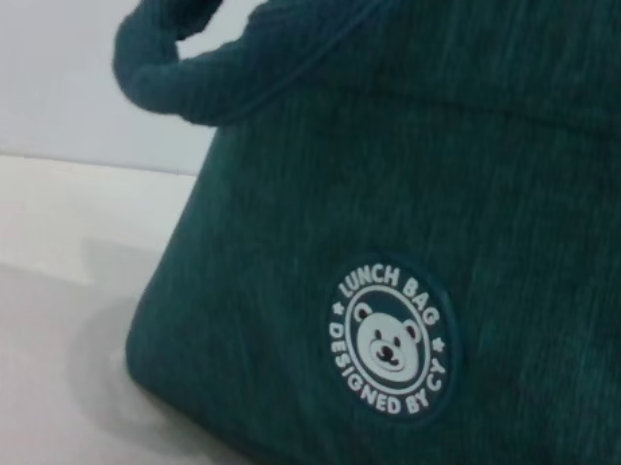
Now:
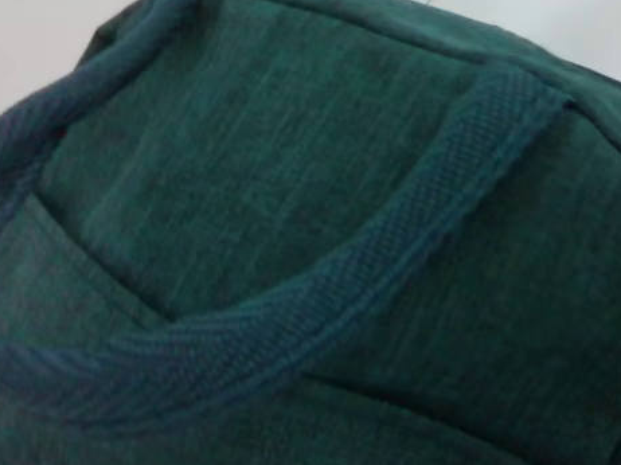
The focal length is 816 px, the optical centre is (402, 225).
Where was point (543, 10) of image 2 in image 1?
out of view
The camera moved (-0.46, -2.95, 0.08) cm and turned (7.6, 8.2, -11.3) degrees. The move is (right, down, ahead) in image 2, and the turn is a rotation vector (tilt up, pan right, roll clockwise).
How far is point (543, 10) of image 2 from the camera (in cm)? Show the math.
In image 1: out of view, so can't triangulate
Depth ≈ 82.8 cm
